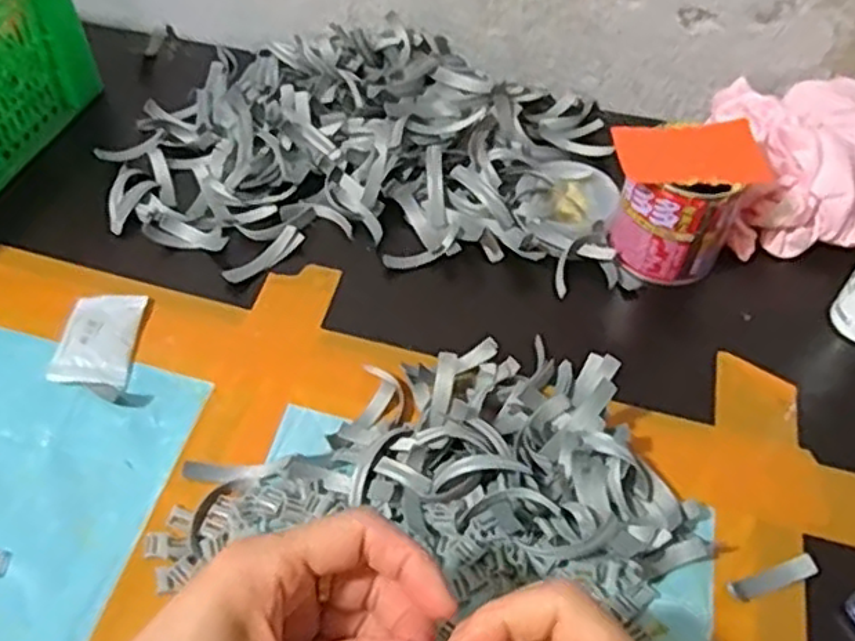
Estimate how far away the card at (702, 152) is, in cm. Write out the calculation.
Edge pixels: (616, 159), (763, 151)
Real size ≈ 8.1 cm
Apparent size = √((763 - 616)² + (159 - 151)²) = 147 px
Focal length ≈ 800 px
Depth = focal length · real size / apparent size = 800 · 8.1 / 147 = 44.1 cm
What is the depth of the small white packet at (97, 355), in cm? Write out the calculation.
Edge pixels: (136, 295), (100, 399)
Real size ≈ 6.1 cm
Apparent size = √((136 - 100)² + (399 - 295)²) = 110 px
Depth = focal length · real size / apparent size = 800 · 6.1 / 110 = 44.4 cm
